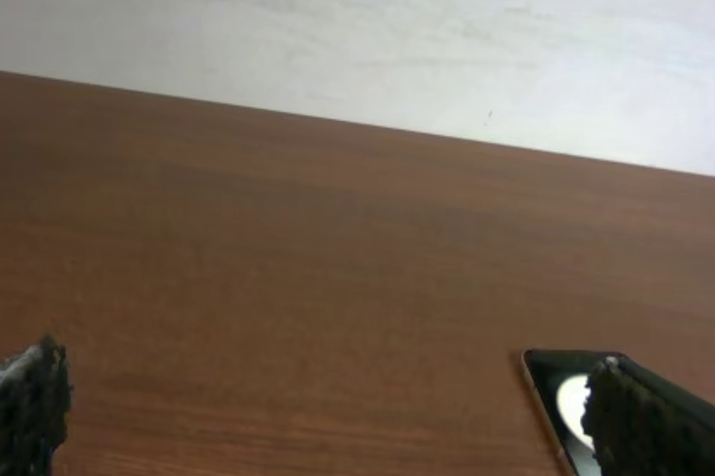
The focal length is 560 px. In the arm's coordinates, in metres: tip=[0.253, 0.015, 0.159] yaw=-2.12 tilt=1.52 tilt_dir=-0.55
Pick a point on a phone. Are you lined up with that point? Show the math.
Phone: at (555, 368)
Spot straight below the gripper: below the image
Error right in the image ≈ 0.149 m
Error up in the image ≈ 0.172 m
Image right, in the arm's axes = (cos(yaw), sin(yaw)) = (cos(-2.12), sin(-2.12)) = (-0.522, -0.853)
Image up, in the arm's axes = (-sin(yaw), cos(yaw)) = (0.853, -0.522)
Move = error right × image right + error up × image up = 0.149 × (-0.522, -0.853) + 0.172 × (0.853, -0.522) = (0.069, -0.217) m
Goal = tip + move = (0.253, 0.015) + (0.069, -0.217) = (0.322, -0.202) m
Distance to move = √(0.069² + (-0.217)²) = 0.228 m
Lined up (within 0.02 m)? 0.228 ≥ 0.02, so no
